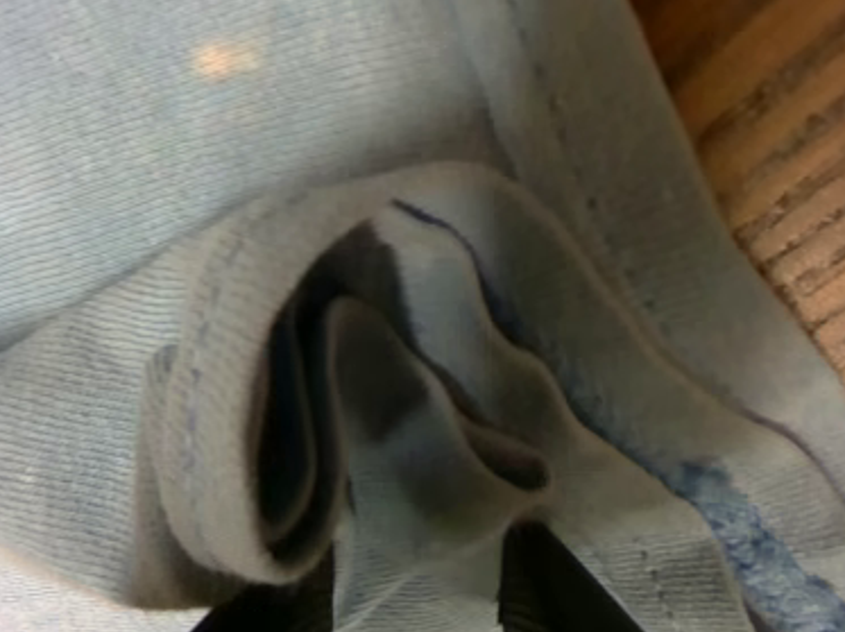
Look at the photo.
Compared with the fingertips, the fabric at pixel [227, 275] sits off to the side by 2 centimeters left.
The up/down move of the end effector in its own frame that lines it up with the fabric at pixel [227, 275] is 4 centimeters up.
